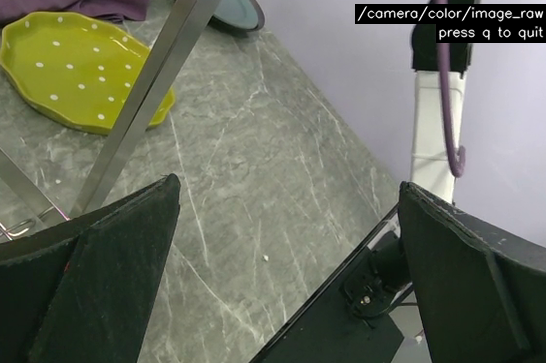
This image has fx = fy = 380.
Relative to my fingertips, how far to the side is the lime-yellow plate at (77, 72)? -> Should be 272 millimeters to the left.
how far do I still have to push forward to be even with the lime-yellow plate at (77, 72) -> Looks like 271 millimeters.
